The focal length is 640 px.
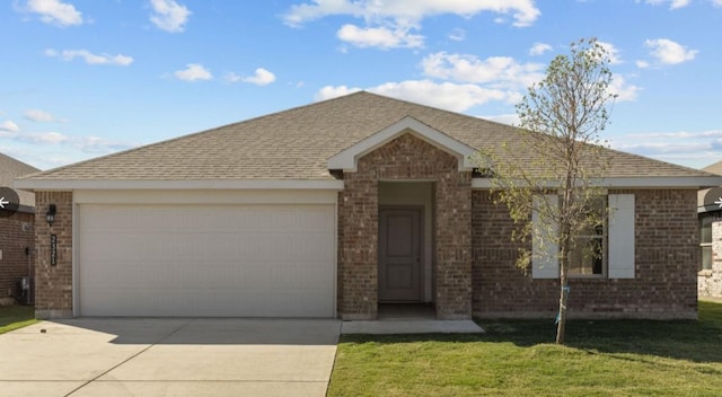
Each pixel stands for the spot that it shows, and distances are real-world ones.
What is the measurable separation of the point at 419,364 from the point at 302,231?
489 cm

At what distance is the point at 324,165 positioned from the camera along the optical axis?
13.1 meters

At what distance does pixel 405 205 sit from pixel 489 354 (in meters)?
6.40

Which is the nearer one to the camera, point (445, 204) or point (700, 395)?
point (700, 395)

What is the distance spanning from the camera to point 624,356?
28.7ft

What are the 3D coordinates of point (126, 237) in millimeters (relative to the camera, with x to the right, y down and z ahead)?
(-4672, 777, 12789)

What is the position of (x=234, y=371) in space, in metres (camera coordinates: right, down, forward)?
(-1.62, 2.22, 8.20)

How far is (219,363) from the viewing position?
28.4ft

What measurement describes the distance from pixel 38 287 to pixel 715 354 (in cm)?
1195

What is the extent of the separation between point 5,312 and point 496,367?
11938 millimetres

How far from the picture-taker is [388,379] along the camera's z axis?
25.1ft

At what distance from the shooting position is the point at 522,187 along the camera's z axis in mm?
9898

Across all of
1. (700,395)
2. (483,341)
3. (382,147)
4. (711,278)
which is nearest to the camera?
(700,395)

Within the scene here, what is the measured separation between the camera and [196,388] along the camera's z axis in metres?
7.43

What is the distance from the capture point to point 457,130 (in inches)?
588

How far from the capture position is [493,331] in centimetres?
1082

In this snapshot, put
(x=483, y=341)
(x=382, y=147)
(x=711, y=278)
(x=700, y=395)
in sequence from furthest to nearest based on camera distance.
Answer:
(x=711, y=278) > (x=382, y=147) > (x=483, y=341) > (x=700, y=395)

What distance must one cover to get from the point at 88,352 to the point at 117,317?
3.37m

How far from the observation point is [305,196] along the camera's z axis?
12539 millimetres

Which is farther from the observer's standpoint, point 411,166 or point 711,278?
point 711,278

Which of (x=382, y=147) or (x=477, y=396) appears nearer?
(x=477, y=396)

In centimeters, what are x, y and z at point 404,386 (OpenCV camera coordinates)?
(50, 216, 738)

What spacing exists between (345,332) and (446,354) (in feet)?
7.76
